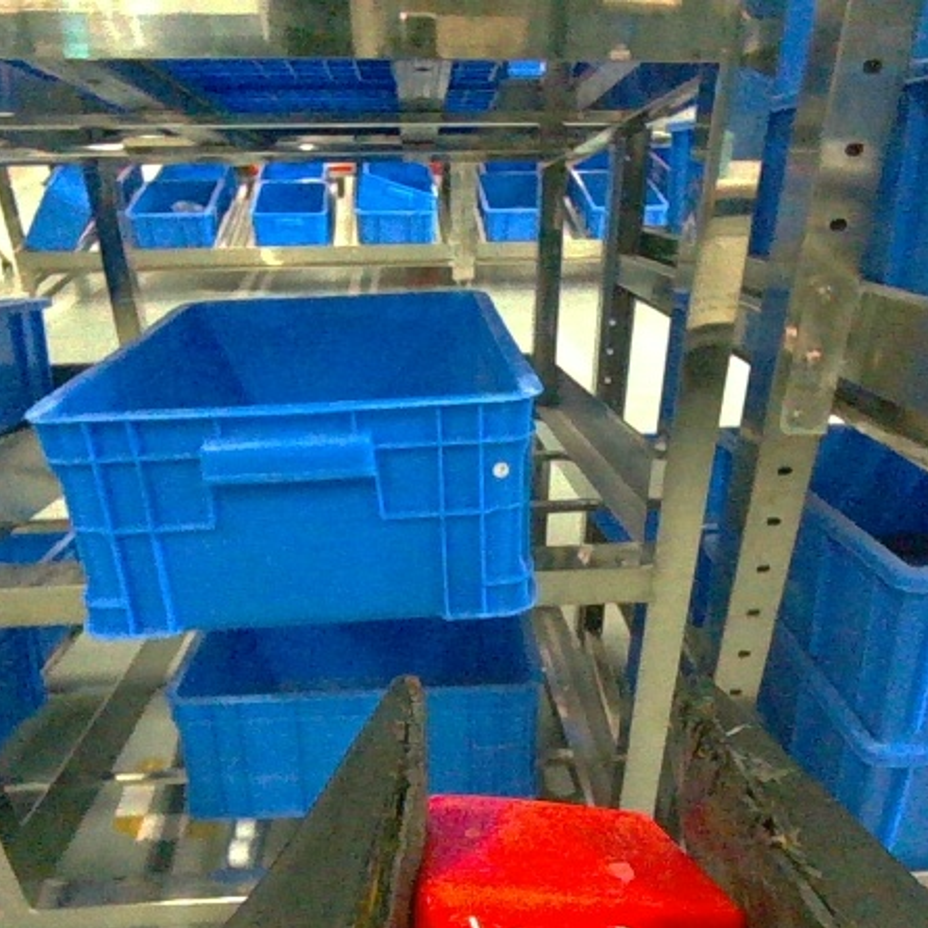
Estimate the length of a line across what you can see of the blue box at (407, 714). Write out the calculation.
Physical size ≈ 39.6 cm
Edges: (180, 729), (536, 706)
Size in pixels = sqrt((536 - 180)^2 + (729 - 706)^2) = 357 px
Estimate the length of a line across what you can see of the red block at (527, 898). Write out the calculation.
Physical size ≈ 3.0 cm
Edges: (416, 898), (726, 898)
Size in pixels = 726 - 416 = 310 px
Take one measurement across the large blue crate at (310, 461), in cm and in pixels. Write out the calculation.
Physical size ≈ 29.8 cm
Edges: (58, 474), (528, 450)
Size in pixels = sqrt((528 - 58)^2 + (474 - 450)^2) = 471 px
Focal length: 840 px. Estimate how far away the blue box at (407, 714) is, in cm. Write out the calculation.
Distance from the camera = focal length * physical size / size in pixels = 840 * 39.6 / 357 = 93.2 cm
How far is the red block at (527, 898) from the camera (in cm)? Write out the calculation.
Distance from the camera = focal length * physical size / size in pixels = 840 * 3.0 / 310 = 8.1 cm
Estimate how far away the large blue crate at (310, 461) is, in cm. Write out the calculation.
Distance from the camera = focal length * physical size / size in pixels = 840 * 29.8 / 471 = 53.1 cm
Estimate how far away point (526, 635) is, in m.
1.051
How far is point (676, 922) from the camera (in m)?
0.076
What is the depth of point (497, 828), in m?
0.089
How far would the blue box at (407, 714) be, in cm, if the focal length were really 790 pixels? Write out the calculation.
Distance from the camera = focal length * physical size / size in pixels = 790 * 39.6 / 357 = 87.6 cm
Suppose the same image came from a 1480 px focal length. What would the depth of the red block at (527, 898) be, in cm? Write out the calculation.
Distance from the camera = focal length * physical size / size in pixels = 1480 * 3.0 / 310 = 14.3 cm
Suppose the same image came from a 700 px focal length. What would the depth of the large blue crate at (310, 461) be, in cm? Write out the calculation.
Distance from the camera = focal length * physical size / size in pixels = 700 * 29.8 / 471 = 44.3 cm
